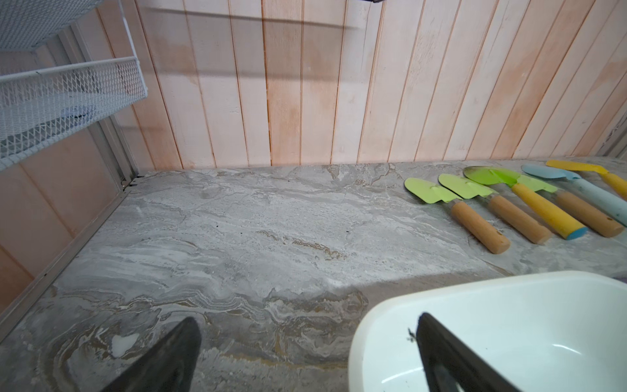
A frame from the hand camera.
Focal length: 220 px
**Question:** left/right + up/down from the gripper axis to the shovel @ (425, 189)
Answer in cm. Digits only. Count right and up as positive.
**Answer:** 19.7, -6.3

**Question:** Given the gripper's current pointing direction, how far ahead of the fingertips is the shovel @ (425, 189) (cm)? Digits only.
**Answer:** 27.2

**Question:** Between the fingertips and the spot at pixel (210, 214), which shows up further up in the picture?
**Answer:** the spot at pixel (210, 214)

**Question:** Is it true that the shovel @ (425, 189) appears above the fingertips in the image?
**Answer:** yes

